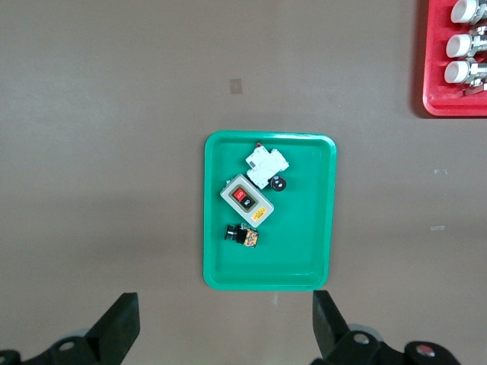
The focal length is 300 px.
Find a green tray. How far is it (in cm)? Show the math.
Position in the image: (290, 258)
Edge pixels: (267, 289), (271, 132)
Size in pixels = √((271 - 267)² + (289 - 132)²) = 157 px
Physical size ≈ 32.8 cm
Depth = focal length · physical size / size in pixels = 300 · 32.8 / 157 = 62.7 cm
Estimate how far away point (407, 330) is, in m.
0.69
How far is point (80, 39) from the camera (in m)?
0.56
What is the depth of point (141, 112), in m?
0.58
